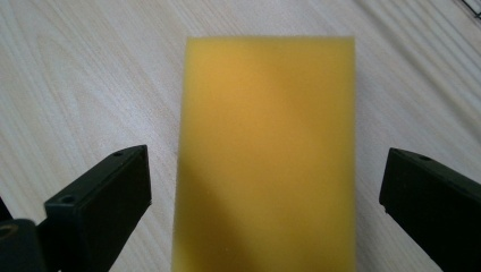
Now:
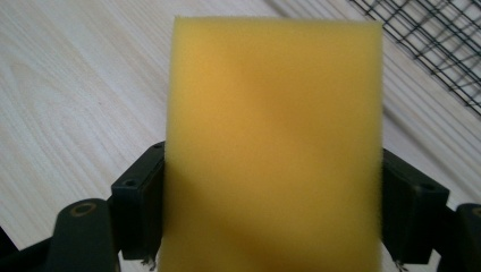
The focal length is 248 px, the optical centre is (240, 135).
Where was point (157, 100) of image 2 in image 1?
hidden
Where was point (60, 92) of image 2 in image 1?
[129, 132]
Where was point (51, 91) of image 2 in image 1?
[119, 129]
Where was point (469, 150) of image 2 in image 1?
out of view
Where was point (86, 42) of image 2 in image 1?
[164, 74]
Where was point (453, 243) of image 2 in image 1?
on the gripper
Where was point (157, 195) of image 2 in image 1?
on the gripper
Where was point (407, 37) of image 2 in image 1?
out of view
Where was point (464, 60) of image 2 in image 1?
out of view
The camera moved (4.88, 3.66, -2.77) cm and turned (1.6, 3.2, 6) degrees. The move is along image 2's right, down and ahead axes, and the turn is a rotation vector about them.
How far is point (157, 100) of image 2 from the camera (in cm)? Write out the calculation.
In image 1: hidden, so can't triangulate
Depth by eye ~ 15.4 cm
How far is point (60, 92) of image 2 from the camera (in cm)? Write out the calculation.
In image 1: (129, 132)
Lens distortion: small
Without the rotation = (129, 132) rotated by (-1.6, -3.2, -6) degrees = (113, 152)
Disparity in y = 152 - 92 = 60 px
Pixels from centre = 152 - 135 = 17 px
Depth = (focal length * move down - pixels from centre * move ahead) / disparity = (248 * 3.66 - 17 * (-2.77)) / 60 = (907.68 - (-47.09)) / 60 = 954.77 / 60 = 15.9 cm
